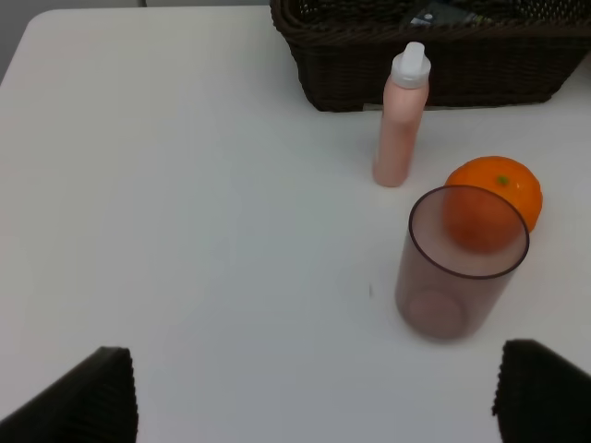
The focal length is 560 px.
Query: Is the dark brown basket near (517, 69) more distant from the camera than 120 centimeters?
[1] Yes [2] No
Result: [2]
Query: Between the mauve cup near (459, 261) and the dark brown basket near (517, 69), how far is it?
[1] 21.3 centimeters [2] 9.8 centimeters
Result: [1]
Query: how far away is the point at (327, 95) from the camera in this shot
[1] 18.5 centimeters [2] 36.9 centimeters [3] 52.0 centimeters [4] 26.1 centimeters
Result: [3]
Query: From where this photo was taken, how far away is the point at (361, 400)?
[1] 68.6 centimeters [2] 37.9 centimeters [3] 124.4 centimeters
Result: [2]
